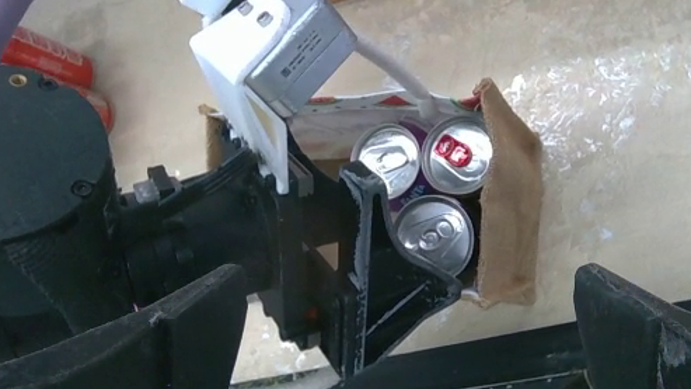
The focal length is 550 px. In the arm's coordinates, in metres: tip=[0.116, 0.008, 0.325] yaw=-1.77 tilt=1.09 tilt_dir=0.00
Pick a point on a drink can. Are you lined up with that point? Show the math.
Drink can: pixel (456, 153)
Spot straight below the gripper: (557, 297)
Offset right in the image ≈ -0.041 m
Offset up in the image ≈ 0.087 m
Image right, in the arm's axes = (cos(yaw), sin(yaw)) = (cos(-1.77), sin(-1.77)) = (-0.198, -0.980)
Image up, in the arm's axes = (-sin(yaw), cos(yaw)) = (0.980, -0.198)
Move = offset right × image right + offset up × image up = -0.041 × (-0.198, -0.980) + 0.087 × (0.980, -0.198) = (0.093, 0.023) m
Goal = tip + move = (0.116, 0.008) + (0.093, 0.023) = (0.209, 0.031) m
Length of the move = √(0.093² + 0.023²) = 0.096 m
Lined up (within 0.02 m)? 0.096 ≥ 0.02, so no
